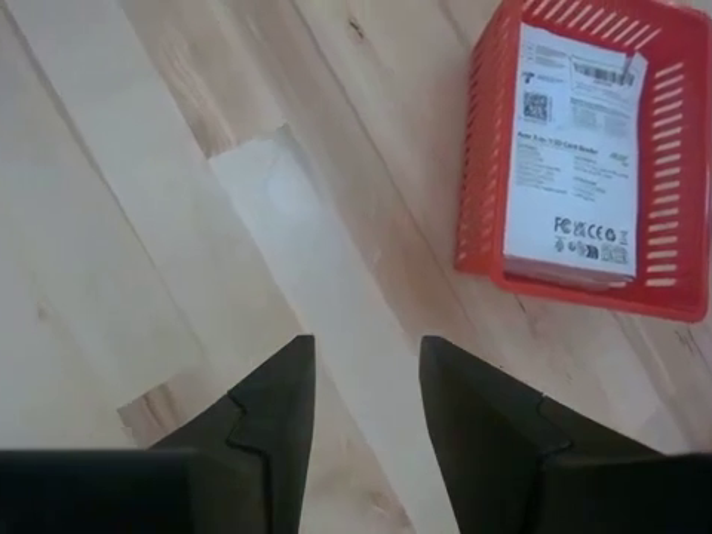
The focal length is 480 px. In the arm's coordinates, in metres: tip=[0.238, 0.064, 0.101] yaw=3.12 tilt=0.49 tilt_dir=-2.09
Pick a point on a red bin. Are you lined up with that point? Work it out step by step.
Red bin: at (678, 163)
Spot straight below the gripper: (284, 325)
Gap right in the picture ≈ 0.190 m
Gap up in the picture ≈ 0.079 m
Picture right, in the arm's axes = (cos(yaw), sin(yaw)) = (cos(3.12), sin(3.12)) = (-1.000, 0.022)
Picture up, in the arm's axes = (-sin(yaw), cos(yaw)) = (-0.022, -1.000)
Move = gap right × picture right + gap up × picture up = 0.190 × (-1.000, 0.022) + 0.079 × (-0.022, -1.000) = (-0.192, -0.075) m
Target = tip + move = (0.238, 0.064) + (-0.192, -0.075) = (0.046, -0.011) m
Distance to move = √((-0.192)² + (-0.075)²) = 0.206 m
Lined up (within 0.02 m)? 0.206 ≥ 0.02, so no
